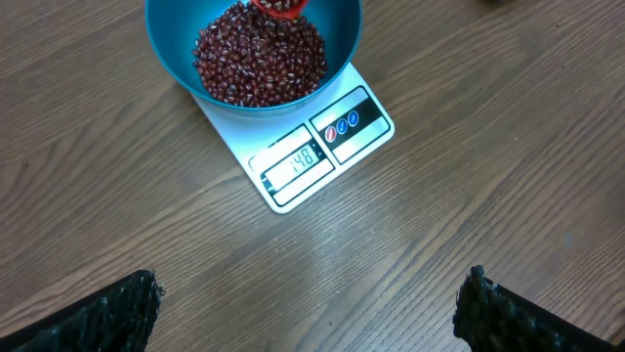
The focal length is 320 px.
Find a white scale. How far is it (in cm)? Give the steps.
Position in the image: (296, 148)
Edge pixels: (236, 157), (357, 72)
Span in the image = √((357 - 236)² + (157 - 72)²) = 148 px
Physical span ≈ 15.0 cm
Distance from the camera = focal length × physical span / span in the image = 320 × 15.0 / 148 = 32.4 cm
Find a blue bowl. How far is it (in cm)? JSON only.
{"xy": [177, 18], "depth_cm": 27.0}
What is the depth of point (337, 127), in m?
0.320
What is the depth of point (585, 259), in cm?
33.6
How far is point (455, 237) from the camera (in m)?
0.330
